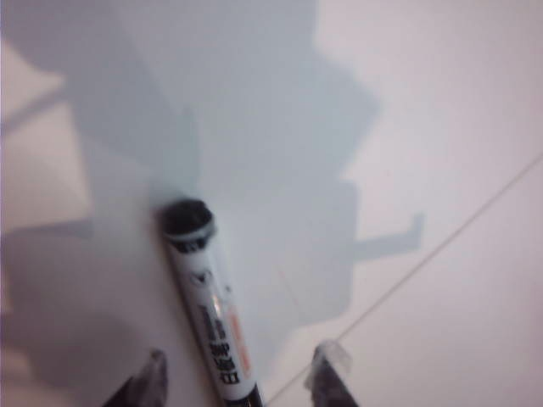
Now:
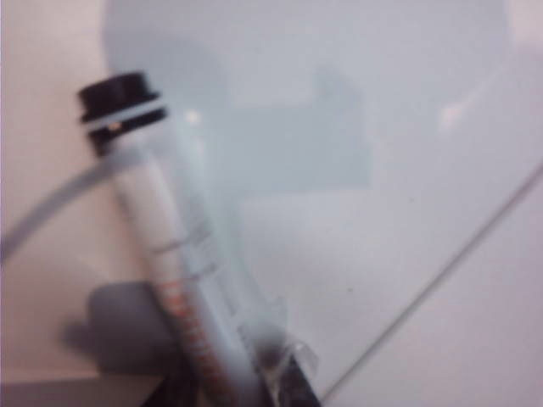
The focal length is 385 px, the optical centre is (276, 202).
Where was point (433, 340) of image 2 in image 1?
[396, 312]
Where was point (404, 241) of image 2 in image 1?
[397, 255]
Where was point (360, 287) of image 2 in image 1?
[369, 280]
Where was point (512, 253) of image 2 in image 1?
[443, 265]
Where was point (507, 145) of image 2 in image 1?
[454, 209]
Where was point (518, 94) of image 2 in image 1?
[465, 185]
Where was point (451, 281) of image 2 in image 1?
[412, 279]
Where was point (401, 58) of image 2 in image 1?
[422, 160]
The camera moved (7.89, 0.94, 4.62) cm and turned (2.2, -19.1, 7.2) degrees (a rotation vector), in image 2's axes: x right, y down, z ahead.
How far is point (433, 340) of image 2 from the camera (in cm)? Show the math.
Match in image 1: (396, 312)
Lens distortion: small
Corrected for the turn = (396, 312) rotated by (-2.2, 19.1, -7.2) degrees = (581, 323)
Disparity in x = 581 - 433 = 148 px
Pixels from centre = 581 - 276 = 305 px
Depth = (focal length * move right - pixels from centre * move ahead) / disparity = (385 * 7.89 - 305 * 4.62) / 148 = (3037.65 - 1409.1) / 148 = 1628.55 / 148 = 11.0 cm
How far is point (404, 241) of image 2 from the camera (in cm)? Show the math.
Match in image 1: (397, 255)
Lens distortion: small
Corrected for the turn = (397, 255) rotated by (-2.2, 19.1, -7.2) degrees = (571, 254)
Disparity in x = 571 - 404 = 167 px
Pixels from centre = 571 - 276 = 295 px
Depth = (focal length * move right - pixels from centre * move ahead) / disparity = (385 * 7.89 - 295 * 4.62) / 167 = (3037.65 - 1362.9) / 167 = 1674.75 / 167 = 10.0 cm
